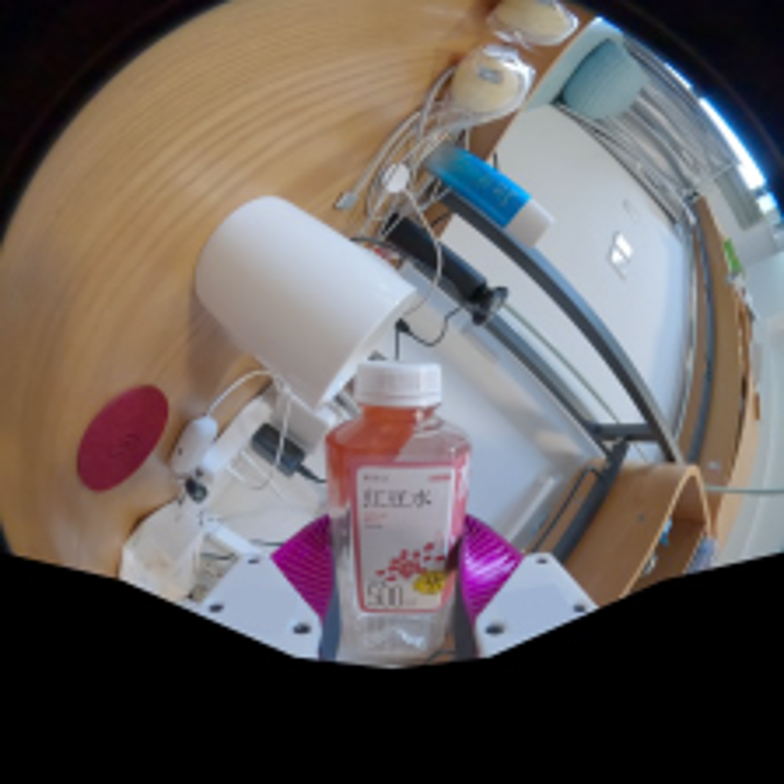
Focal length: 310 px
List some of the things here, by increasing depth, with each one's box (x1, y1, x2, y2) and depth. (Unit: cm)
white cylinder: [196, 196, 416, 410]; 10.6 cm
blue and white tube: [424, 144, 553, 245]; 20.8 cm
white cable: [357, 130, 444, 234]; 24.8 cm
black cylindrical object: [388, 217, 486, 304]; 29.3 cm
black power adapter: [248, 424, 326, 483]; 33.2 cm

